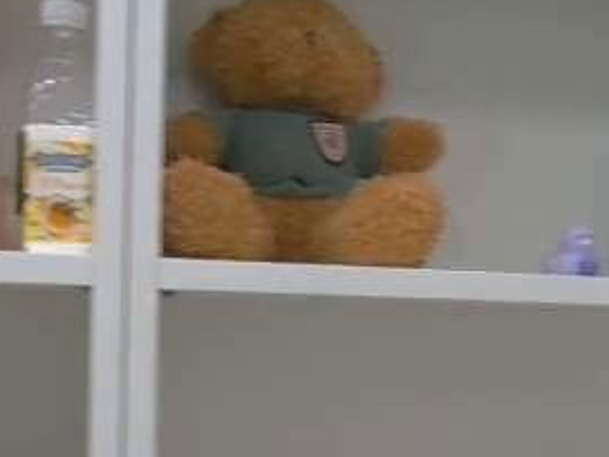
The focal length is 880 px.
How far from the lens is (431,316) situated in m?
0.783

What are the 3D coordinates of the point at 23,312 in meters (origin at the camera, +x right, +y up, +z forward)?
(-0.233, -0.071, 0.732)

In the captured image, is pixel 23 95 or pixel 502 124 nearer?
pixel 23 95

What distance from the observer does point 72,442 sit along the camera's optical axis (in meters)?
0.730

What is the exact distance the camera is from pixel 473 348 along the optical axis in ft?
2.597

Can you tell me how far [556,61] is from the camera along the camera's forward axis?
83.2cm

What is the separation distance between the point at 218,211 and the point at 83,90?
0.142 meters

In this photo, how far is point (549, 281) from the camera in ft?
1.826

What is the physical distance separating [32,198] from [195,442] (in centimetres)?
29.6

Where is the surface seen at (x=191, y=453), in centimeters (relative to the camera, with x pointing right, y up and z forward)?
(-9.9, -19.6, 74.8)

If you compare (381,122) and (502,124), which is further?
(502,124)

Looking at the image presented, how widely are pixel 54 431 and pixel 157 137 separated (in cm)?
32.3

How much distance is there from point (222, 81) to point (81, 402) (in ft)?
0.947

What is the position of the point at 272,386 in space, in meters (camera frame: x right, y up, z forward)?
(-0.029, -0.139, 0.762)

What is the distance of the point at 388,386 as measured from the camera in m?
0.777

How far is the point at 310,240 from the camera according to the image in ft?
2.109

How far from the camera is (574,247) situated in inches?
25.83

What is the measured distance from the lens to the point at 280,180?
2.228 ft

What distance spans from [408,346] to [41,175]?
37.1 centimetres

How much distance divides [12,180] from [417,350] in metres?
0.369
